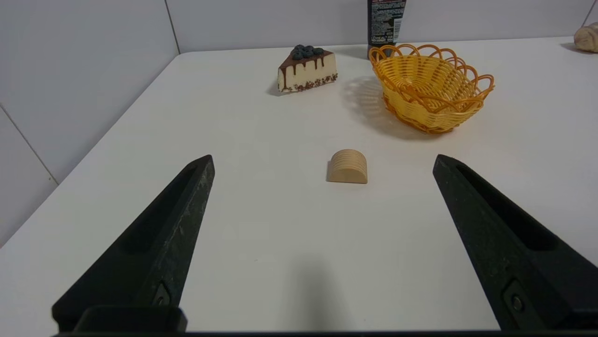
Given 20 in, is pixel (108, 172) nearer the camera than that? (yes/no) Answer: Yes.
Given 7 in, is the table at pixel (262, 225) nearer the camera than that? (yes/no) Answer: No.
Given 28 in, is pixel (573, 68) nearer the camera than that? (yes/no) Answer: Yes.
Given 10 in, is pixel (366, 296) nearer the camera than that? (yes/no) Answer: Yes.
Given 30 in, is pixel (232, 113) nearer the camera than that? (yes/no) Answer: Yes.
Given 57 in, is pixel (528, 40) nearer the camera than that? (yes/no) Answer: Yes.
